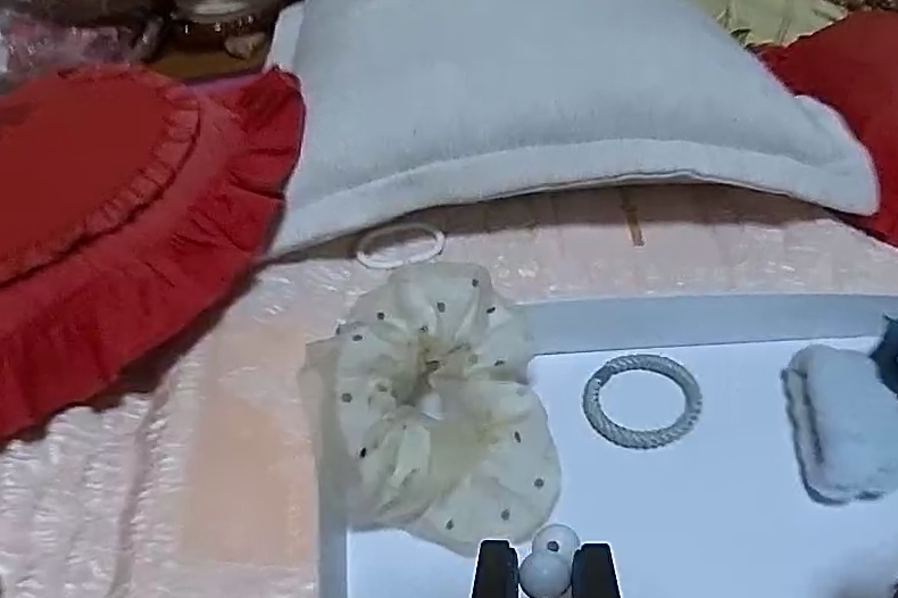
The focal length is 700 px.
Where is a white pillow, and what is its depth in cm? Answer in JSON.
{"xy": [549, 90], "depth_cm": 37.9}
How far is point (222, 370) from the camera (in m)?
0.326
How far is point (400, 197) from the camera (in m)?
0.379
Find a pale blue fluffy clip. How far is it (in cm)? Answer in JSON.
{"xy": [845, 431], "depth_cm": 30.0}
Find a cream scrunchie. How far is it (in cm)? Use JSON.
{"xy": [435, 414], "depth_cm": 29.3}
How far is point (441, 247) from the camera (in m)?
0.411
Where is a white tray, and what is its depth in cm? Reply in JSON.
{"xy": [731, 567], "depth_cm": 29.2}
